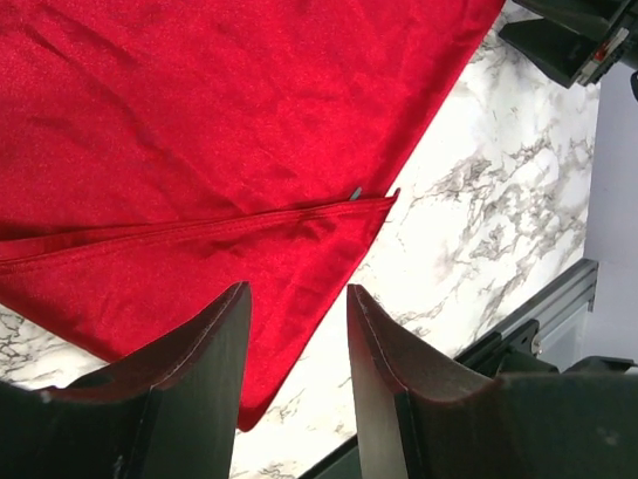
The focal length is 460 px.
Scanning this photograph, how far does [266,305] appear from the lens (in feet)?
1.016

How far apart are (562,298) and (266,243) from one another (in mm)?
567

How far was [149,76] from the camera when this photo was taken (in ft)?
0.771

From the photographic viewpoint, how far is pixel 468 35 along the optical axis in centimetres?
39.4

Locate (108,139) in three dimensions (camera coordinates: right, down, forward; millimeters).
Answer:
(-106, -50, 228)

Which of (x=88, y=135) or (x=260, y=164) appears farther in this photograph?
(x=260, y=164)

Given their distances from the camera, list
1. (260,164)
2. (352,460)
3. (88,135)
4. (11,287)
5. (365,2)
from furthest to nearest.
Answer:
(352,460), (365,2), (260,164), (88,135), (11,287)

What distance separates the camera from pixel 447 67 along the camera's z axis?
0.386 meters

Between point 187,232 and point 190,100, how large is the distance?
2.93 inches

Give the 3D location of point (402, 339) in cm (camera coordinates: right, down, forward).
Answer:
(1.7, 2.1, 9.6)

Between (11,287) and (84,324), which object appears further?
(84,324)

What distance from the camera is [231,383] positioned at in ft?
0.377

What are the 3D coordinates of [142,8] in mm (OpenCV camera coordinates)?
(-88, -115, 225)

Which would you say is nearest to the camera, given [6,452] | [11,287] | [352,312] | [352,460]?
[6,452]

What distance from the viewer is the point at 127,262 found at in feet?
0.803

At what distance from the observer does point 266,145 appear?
11.44 inches

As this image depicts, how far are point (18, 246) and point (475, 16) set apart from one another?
0.388m

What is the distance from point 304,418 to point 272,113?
240 millimetres

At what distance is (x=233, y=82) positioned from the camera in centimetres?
26.7

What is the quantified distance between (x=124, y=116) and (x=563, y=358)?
77.1 centimetres

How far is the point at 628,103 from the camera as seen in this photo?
0.642 metres

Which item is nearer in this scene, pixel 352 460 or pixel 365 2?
pixel 365 2

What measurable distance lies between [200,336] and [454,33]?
377mm
